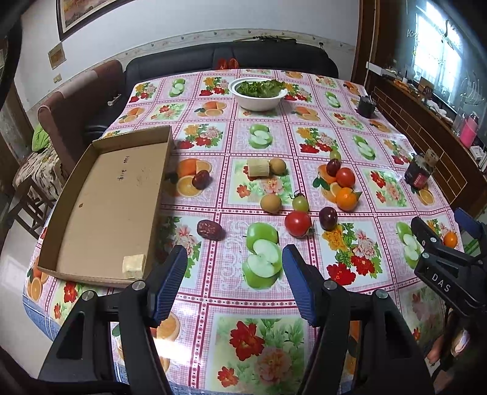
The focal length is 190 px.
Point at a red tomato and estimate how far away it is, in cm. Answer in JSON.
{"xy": [297, 223], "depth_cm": 21.1}
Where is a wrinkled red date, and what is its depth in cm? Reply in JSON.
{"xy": [209, 229], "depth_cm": 21.9}
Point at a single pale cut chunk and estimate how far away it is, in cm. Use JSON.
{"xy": [133, 265], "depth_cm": 17.5}
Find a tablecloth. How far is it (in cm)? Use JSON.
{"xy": [231, 304], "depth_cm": 17.6}
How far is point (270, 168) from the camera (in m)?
0.289
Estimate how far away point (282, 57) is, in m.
1.137
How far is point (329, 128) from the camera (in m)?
0.378
